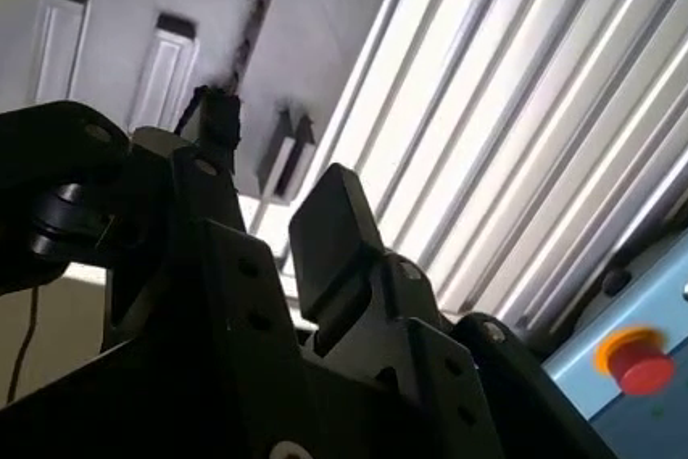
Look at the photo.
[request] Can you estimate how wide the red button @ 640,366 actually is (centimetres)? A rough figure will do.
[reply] Around 3 cm, I'd say.
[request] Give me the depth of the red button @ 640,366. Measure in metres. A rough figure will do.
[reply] The camera is 0.32 m from the red button @ 640,366.
